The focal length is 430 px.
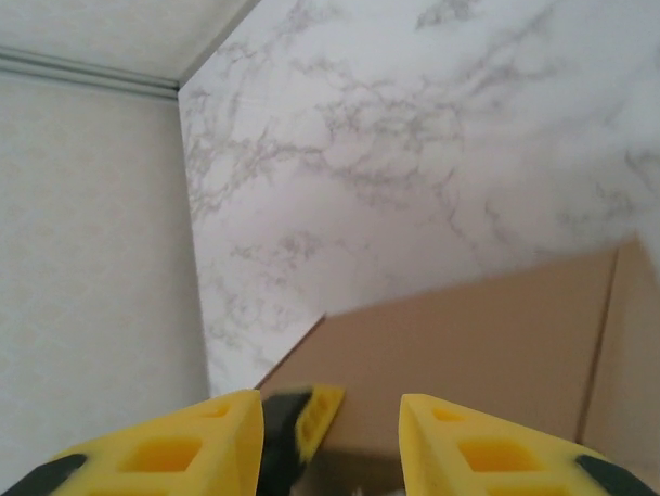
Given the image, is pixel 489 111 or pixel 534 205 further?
pixel 489 111

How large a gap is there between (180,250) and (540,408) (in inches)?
30.23

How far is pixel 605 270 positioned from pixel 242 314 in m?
0.533

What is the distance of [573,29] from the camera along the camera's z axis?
28.8 cm

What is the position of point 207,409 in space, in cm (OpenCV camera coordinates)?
(-2.3, 3.1, 8.0)

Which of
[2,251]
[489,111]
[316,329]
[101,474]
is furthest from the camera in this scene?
[2,251]

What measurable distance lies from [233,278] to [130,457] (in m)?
0.632

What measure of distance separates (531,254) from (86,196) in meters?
0.722

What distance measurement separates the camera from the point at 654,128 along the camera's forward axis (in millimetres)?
258

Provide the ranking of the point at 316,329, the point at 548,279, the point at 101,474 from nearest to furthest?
the point at 101,474
the point at 548,279
the point at 316,329

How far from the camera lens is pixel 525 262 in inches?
12.75

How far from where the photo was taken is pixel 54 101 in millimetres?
728

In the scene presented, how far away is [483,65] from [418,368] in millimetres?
245

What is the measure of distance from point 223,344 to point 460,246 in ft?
1.614

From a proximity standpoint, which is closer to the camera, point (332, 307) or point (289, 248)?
point (332, 307)

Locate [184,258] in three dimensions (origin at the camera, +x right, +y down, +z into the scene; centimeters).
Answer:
(-28.7, 2.1, 84.1)

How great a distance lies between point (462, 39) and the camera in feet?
1.155

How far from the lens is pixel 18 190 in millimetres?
677

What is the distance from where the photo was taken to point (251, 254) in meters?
0.635

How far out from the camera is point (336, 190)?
0.484 m

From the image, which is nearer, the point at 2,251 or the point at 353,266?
the point at 353,266

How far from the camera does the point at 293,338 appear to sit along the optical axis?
22.25 inches

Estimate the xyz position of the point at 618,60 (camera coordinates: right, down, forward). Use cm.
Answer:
(18.4, -12.0, 27.0)
